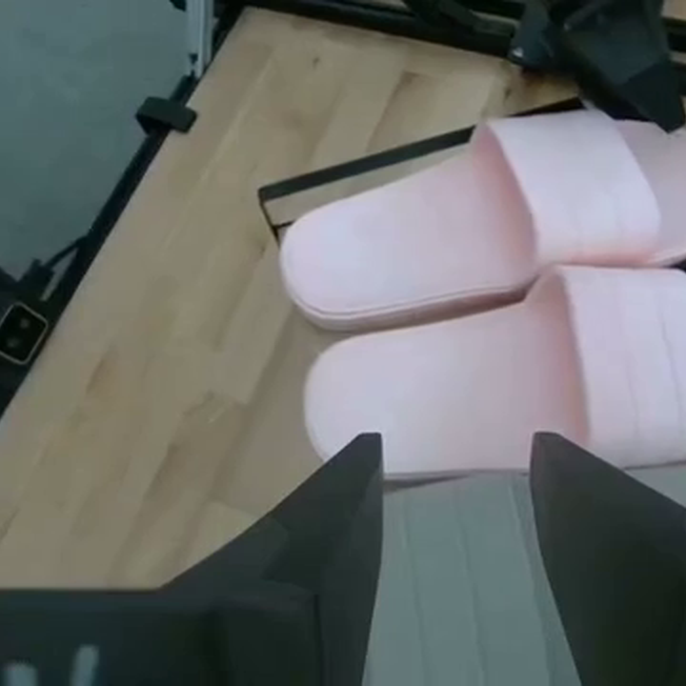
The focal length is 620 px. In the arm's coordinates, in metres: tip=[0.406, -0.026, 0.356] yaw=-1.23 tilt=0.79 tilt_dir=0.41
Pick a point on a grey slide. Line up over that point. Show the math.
Grey slide: at (462, 563)
Where the gripper would land: (459, 554)
Gap right in the image ≈ 0.001 m
Gap up in the image ≈ -0.003 m
Image right, in the arm's axes = (cos(yaw), sin(yaw)) = (cos(-1.23), sin(-1.23)) = (0.334, -0.942)
Image up, in the arm's axes = (-sin(yaw), cos(yaw)) = (0.942, 0.334)
Move = gap right × image right + gap up × image up = 0.001 × (0.334, -0.942) + (-0.003) × (0.942, 0.334) = (-0.002, -0.002) m
New position = tip + move = (0.406, -0.026) + (-0.002, -0.002) = (0.404, -0.028) m
Distance to move = √((-0.002)² + (-0.002)²) = 0.003 m
Lined up before the move (within 0.02 m)? 0.003 < 0.02, so yes
